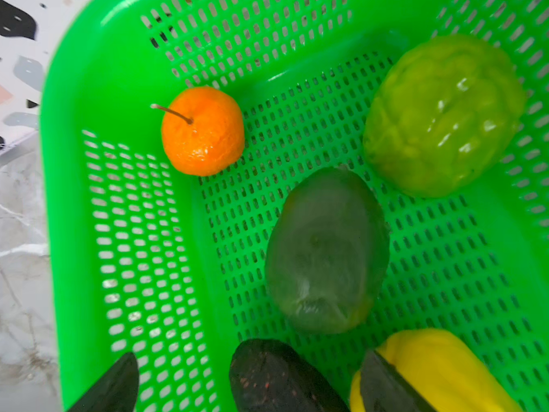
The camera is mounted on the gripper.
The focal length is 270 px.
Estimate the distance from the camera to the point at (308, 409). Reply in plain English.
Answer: 13.3 centimetres from the camera.
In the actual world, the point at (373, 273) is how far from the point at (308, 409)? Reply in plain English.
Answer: Straight line: 6.9 centimetres.
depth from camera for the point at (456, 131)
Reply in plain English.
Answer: It's 12.7 centimetres away.
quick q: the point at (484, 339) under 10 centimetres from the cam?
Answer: No.
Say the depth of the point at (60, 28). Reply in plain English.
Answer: Somewhere near 22.5 centimetres.
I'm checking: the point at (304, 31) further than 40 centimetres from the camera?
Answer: No.
